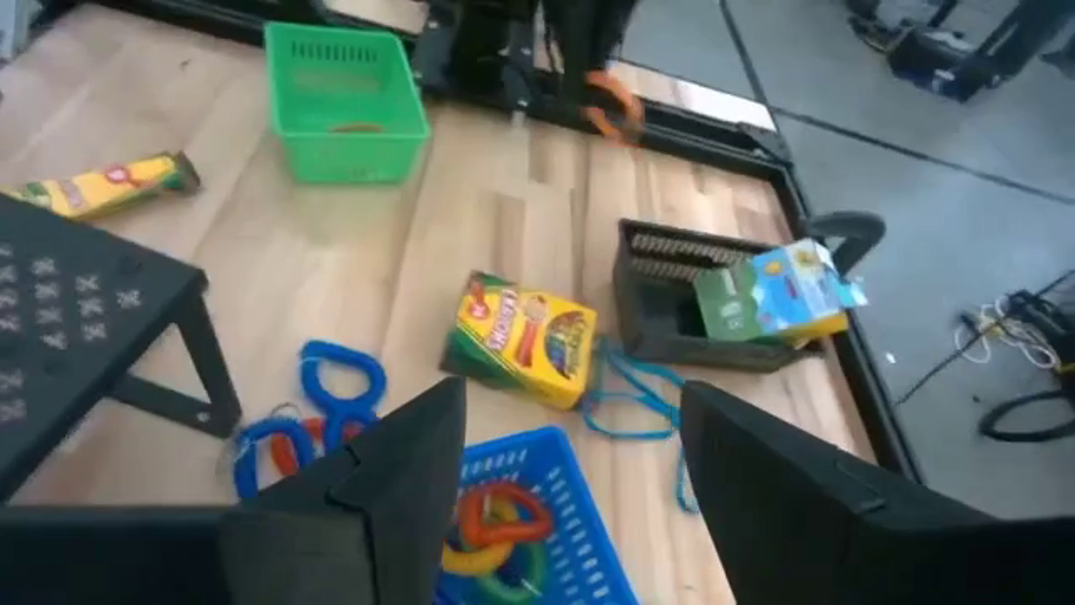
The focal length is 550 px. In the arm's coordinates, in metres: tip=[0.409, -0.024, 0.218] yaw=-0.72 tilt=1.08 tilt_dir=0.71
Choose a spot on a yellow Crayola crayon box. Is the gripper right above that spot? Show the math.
Yellow Crayola crayon box: at (521, 338)
Spot straight below the gripper: below the image
Gap right in the image ~ 0.033 m
Gap up in the image ~ 0.166 m
Image right, in the arm's axes = (cos(yaw), sin(yaw)) = (cos(-0.72), sin(-0.72)) = (0.752, -0.659)
Image up, in the arm's axes = (-sin(yaw), cos(yaw)) = (0.659, 0.752)
Move = gap right * image right + gap up * image up = 0.033 * (0.752, -0.659) + 0.166 * (0.659, 0.752) = (0.134, 0.103) m
New position = tip + move = (0.409, -0.024) + (0.134, 0.103) = (0.543, 0.079) m
Length of the move = sqrt(0.134**2 + 0.103**2) = 0.169 m
Lined up (within 0.02 m)? 0.169 >= 0.02, so no
